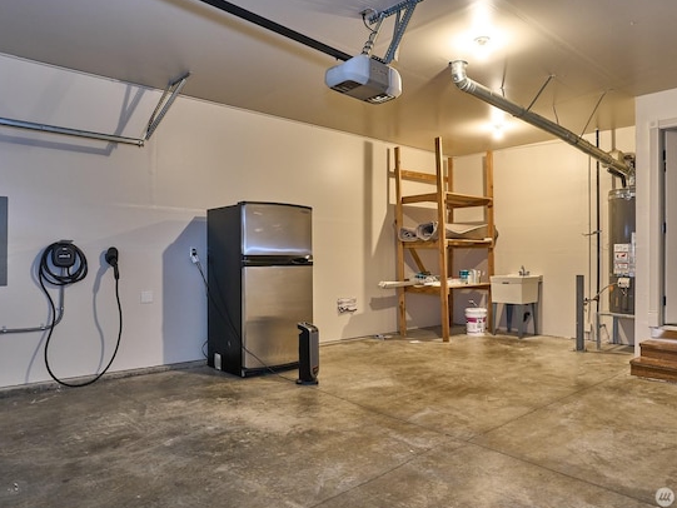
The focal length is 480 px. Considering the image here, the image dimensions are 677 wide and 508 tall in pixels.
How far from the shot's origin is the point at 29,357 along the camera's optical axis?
4.07m

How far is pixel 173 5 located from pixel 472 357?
4.31 metres

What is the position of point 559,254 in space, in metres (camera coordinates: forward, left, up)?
(6.61, -3.06, -0.01)

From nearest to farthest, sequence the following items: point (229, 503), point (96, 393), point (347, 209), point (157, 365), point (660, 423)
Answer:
point (229, 503), point (660, 423), point (96, 393), point (157, 365), point (347, 209)

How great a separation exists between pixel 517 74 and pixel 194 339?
404 cm

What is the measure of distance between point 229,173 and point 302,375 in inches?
93.3

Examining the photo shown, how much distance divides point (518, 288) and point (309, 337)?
3.48 m

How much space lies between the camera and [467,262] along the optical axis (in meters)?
7.68

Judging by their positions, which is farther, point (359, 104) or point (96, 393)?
point (359, 104)

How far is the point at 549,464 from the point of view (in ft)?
8.49

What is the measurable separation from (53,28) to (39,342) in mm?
2489

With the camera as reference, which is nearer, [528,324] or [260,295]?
[260,295]

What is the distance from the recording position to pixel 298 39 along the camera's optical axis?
140 inches

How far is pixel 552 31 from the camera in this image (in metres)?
3.47

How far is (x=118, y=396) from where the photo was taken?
155 inches

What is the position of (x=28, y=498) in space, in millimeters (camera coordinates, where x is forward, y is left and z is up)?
(2317, 1464, -1155)

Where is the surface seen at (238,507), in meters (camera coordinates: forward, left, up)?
(2.21, 0.45, -1.15)

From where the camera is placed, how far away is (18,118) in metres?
4.05

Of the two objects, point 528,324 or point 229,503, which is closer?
point 229,503

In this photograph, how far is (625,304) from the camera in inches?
218

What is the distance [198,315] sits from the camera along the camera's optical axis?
5044 millimetres

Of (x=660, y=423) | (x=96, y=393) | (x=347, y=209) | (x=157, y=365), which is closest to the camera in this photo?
(x=660, y=423)

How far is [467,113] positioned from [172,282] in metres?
3.72
